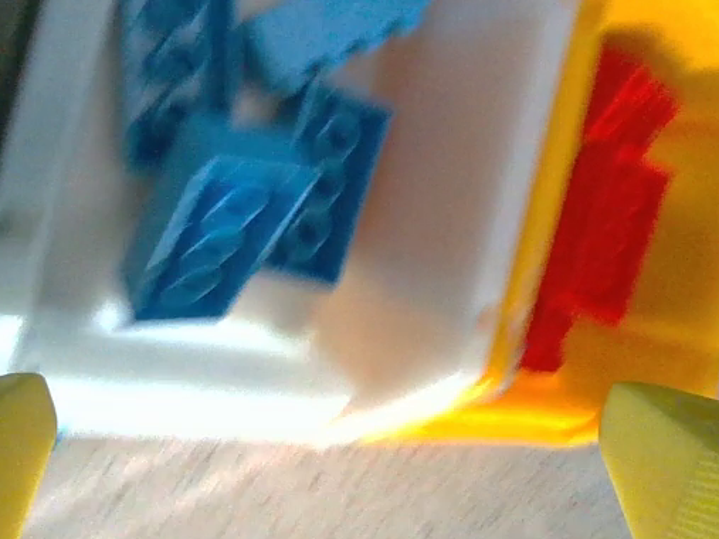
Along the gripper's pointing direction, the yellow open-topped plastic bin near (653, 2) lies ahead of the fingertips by 13 centimeters.
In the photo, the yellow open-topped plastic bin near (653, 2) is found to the right of the gripper.
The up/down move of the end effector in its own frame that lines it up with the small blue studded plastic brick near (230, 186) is 1 centimeter up.
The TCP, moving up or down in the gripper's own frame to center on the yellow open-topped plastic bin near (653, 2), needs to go 5 centimeters up.
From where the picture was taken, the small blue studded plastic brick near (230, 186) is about 15 centimeters away.
